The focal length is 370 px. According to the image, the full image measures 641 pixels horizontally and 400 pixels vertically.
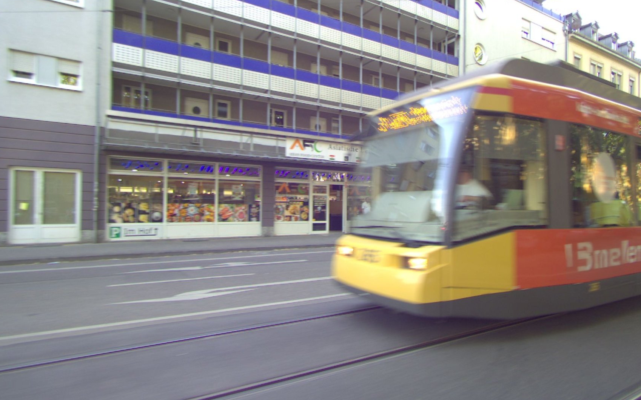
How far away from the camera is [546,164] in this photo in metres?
4.69

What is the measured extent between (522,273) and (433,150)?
1713 mm

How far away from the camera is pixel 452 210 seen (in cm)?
458

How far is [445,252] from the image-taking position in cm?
414

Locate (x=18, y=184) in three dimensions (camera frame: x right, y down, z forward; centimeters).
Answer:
(-971, -46, 1159)

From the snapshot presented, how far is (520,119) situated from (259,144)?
1264 cm

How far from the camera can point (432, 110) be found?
16.4 ft

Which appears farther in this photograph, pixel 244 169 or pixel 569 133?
pixel 244 169

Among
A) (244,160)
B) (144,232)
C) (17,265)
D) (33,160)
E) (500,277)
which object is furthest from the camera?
(244,160)

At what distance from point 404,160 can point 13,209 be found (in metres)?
12.6

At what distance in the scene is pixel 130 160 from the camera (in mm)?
13407

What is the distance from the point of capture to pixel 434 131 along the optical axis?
475 centimetres

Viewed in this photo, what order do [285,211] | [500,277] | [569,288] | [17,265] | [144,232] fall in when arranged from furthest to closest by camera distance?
1. [285,211]
2. [144,232]
3. [17,265]
4. [569,288]
5. [500,277]

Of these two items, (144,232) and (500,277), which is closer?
(500,277)

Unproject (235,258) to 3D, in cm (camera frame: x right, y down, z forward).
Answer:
(-266, 176, 1147)

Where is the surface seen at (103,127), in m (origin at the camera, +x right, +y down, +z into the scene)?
(-7.47, -2.38, 12.53)

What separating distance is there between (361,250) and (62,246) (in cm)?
1139

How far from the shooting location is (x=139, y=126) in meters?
13.4

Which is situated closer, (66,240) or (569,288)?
(569,288)

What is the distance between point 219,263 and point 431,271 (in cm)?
751

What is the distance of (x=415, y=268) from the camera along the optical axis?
440cm

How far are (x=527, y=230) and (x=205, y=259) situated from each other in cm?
901

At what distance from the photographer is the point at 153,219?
13687 mm
